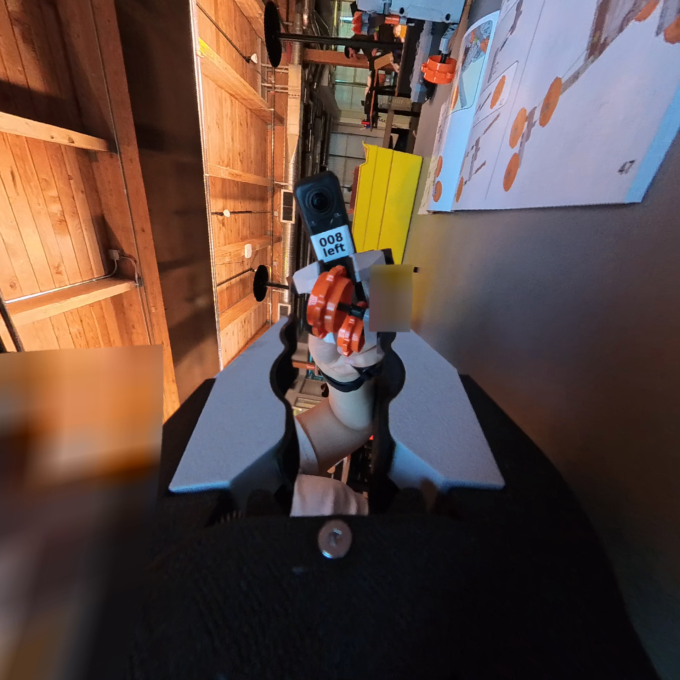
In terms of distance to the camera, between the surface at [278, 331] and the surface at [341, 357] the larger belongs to the surface at [341, 357].
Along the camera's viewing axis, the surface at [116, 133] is 2.5 m out.
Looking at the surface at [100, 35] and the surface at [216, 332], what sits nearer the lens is the surface at [100, 35].
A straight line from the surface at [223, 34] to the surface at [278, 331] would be 6.4 m long.
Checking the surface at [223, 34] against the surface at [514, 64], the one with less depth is the surface at [514, 64].
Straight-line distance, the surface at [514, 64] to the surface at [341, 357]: 0.2 m.
